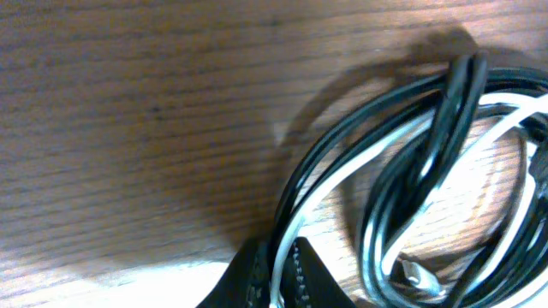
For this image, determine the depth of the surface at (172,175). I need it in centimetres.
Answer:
around 8.0 cm
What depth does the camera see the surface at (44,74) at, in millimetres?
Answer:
around 63 mm
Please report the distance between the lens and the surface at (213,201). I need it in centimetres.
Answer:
around 8.6 cm
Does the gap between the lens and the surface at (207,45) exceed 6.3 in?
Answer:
nope
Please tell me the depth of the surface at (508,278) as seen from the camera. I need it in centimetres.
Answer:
around 13.0 cm
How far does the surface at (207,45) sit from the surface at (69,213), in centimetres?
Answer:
around 5.9 cm
